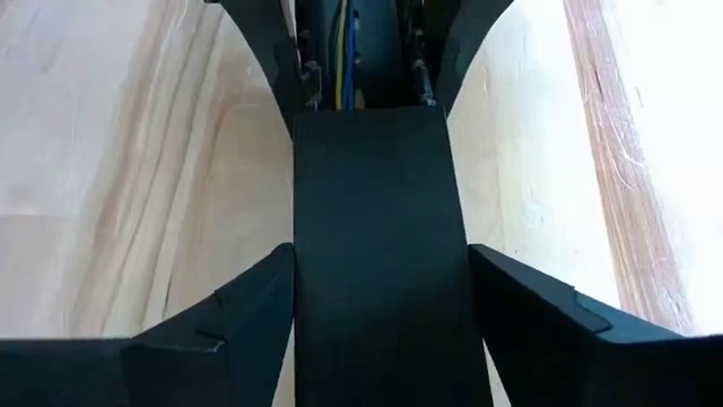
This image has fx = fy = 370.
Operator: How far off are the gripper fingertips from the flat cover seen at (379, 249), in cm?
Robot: Approximately 1.6 cm
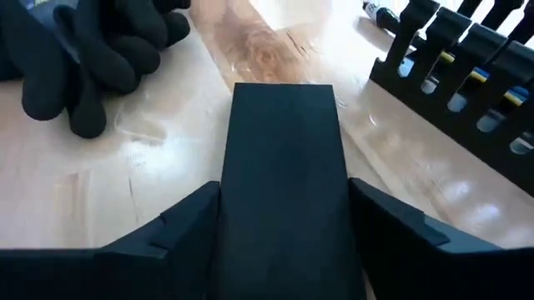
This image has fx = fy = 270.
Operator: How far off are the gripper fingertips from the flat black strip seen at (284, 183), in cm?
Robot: Approximately 1.1 cm
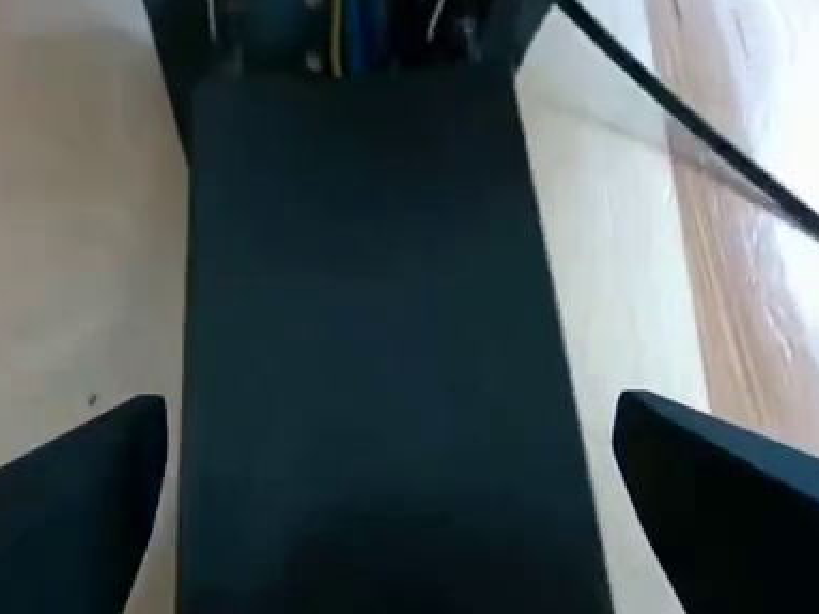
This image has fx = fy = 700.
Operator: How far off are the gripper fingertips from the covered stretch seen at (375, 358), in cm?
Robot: Approximately 2.6 cm
